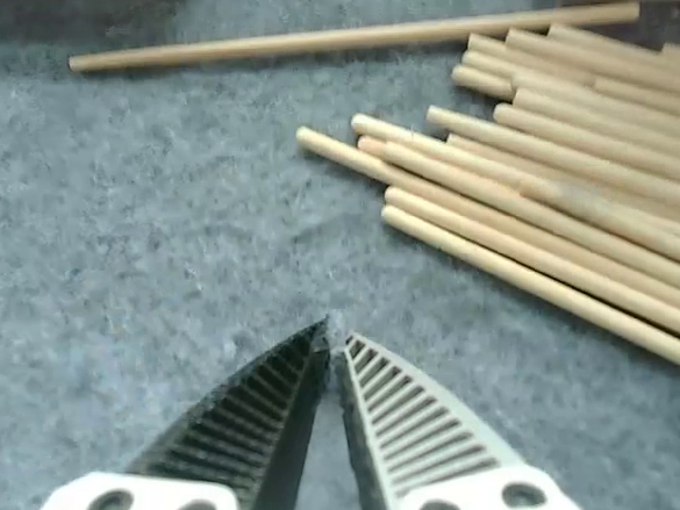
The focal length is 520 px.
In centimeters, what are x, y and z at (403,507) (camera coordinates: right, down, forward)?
(0.9, 3.5, 7.3)

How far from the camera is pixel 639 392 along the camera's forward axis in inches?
5.43

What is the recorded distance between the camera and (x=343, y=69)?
0.587ft

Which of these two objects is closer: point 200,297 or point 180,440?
point 180,440

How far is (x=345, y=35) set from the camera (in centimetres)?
17.7

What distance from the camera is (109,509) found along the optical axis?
0.244 ft

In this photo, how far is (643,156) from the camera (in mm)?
148

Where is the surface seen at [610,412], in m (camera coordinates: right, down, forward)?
(0.071, 0.042, 0.138)

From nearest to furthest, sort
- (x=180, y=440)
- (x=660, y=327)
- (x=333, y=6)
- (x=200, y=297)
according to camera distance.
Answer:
1. (x=180, y=440)
2. (x=660, y=327)
3. (x=200, y=297)
4. (x=333, y=6)

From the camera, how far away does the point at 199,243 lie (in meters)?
0.17

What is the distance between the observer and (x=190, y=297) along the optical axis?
0.543ft

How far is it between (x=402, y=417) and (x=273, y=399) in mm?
26

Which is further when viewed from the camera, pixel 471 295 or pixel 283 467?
pixel 471 295

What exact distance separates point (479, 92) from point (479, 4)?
0.03m

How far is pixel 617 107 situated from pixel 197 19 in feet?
0.48

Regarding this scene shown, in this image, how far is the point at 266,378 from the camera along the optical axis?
109 mm

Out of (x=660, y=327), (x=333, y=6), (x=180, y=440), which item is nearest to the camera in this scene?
(x=180, y=440)

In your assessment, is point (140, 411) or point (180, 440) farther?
point (140, 411)

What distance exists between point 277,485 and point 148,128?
13.9cm

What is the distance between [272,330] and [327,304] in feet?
0.06

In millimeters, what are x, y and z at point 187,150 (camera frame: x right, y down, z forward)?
(-52, -36, 181)

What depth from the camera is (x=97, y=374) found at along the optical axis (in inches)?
6.47

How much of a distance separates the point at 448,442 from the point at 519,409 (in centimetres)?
6.2
